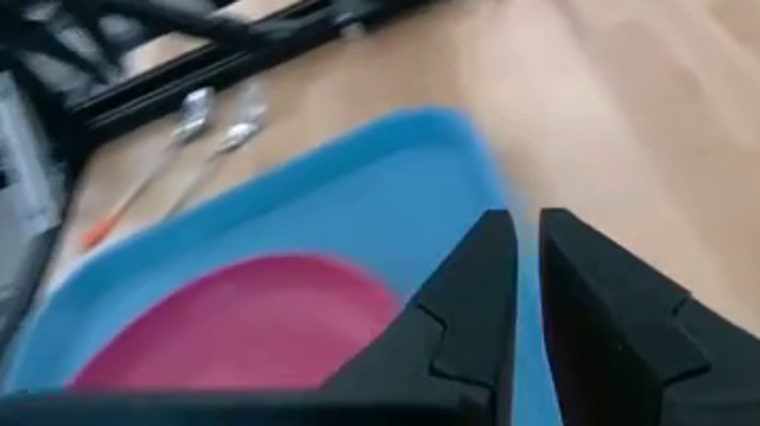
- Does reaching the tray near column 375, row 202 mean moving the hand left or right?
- That's left.
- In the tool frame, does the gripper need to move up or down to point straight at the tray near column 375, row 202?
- The gripper should go down.
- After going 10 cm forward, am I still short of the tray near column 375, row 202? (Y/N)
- Y
